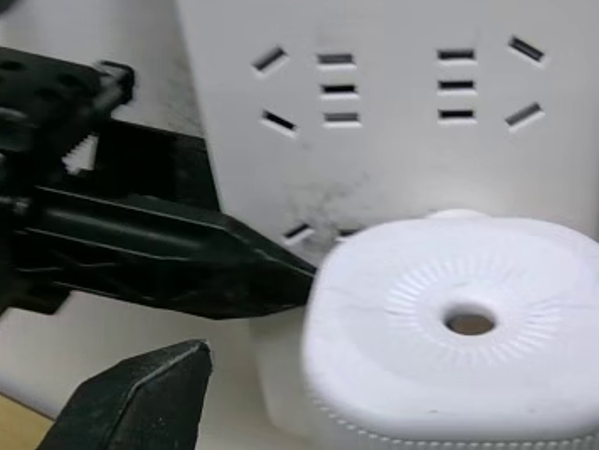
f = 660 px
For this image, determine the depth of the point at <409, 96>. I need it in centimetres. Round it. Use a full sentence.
Looking through the camera, the point at <409, 96> is about 13 centimetres away.
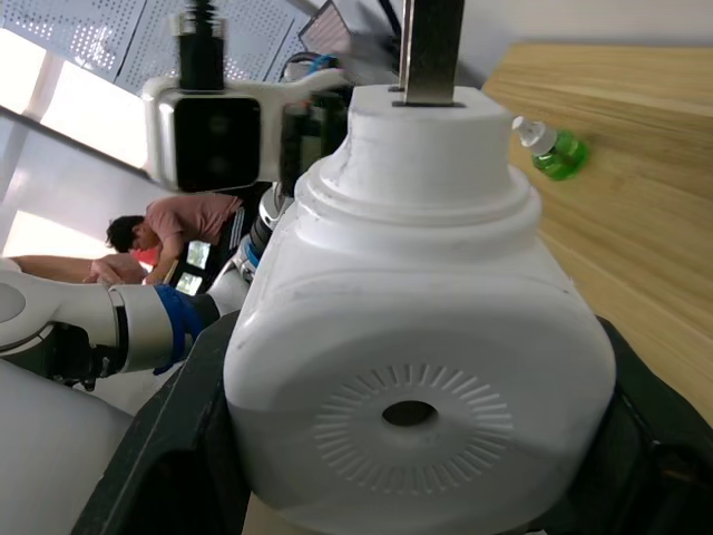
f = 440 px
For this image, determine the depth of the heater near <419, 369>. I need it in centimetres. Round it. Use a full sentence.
Looking through the camera, the heater near <419, 369> is about 6 centimetres away.
